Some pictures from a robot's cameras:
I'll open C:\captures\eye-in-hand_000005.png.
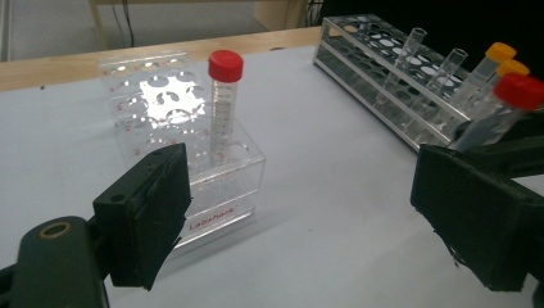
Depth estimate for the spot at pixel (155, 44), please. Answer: About 172.8 cm from the camera.
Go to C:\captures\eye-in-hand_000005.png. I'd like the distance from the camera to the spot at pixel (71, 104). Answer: I'd estimate 29.8 cm.
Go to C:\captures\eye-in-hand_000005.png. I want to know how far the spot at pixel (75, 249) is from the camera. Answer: I'd estimate 5.4 cm.
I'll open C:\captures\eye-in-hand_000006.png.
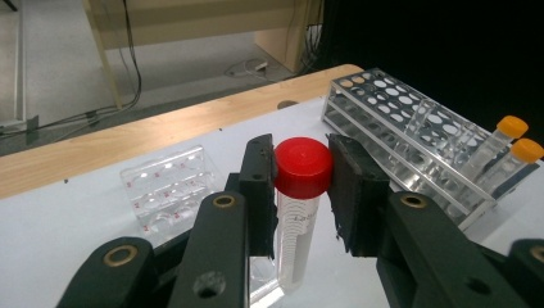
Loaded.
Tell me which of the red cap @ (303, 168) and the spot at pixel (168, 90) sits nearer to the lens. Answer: Going with the red cap @ (303, 168).
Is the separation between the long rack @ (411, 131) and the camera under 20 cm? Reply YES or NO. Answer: NO
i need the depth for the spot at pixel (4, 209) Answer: 28.7 cm.
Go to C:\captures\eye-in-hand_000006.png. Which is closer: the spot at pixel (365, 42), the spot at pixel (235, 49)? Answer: The spot at pixel (365, 42) is nearer.
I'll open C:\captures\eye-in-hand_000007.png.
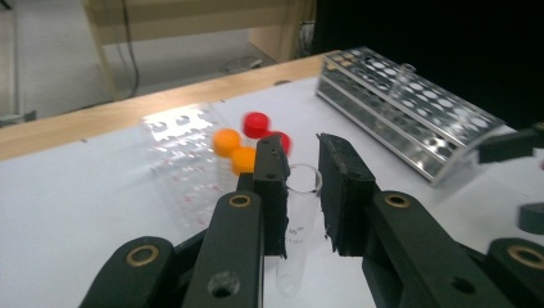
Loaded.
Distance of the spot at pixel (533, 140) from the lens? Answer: It's 22.9 cm away.
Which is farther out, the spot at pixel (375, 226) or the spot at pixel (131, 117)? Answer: It's the spot at pixel (131, 117).
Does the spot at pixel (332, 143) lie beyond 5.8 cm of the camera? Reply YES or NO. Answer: YES
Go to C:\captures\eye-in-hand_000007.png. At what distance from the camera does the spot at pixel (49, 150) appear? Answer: I'd say 33.4 cm.
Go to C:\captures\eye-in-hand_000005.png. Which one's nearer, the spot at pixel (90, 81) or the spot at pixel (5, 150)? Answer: The spot at pixel (5, 150) sits closer.
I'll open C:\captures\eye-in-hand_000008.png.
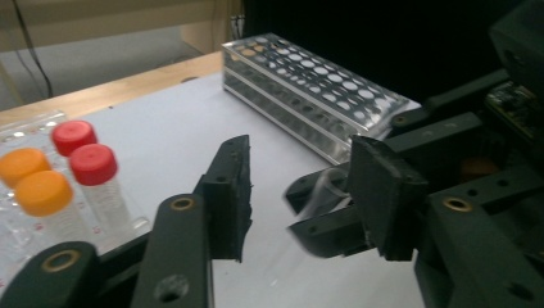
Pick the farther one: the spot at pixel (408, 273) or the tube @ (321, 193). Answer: The more distant is the spot at pixel (408, 273).
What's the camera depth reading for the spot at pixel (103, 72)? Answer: It's 173.5 cm away.
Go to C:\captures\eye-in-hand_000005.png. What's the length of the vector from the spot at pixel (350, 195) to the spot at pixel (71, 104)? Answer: Straight line: 31.0 cm.
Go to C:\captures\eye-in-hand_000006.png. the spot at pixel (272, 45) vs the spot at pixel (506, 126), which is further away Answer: That would be the spot at pixel (272, 45).
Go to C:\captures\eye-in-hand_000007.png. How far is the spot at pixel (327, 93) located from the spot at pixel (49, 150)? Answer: Looks like 39.7 cm.
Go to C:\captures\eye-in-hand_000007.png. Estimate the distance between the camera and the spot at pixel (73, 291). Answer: About 22.5 cm from the camera.
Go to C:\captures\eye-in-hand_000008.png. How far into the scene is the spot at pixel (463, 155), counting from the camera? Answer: Close to 11.9 cm.
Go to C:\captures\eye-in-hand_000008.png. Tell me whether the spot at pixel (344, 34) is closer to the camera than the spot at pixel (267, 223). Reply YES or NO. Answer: NO
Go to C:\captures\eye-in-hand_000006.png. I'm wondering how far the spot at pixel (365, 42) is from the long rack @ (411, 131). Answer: It's about 107.2 cm.
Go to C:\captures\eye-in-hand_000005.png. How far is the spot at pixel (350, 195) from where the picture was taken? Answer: About 27.4 cm from the camera.
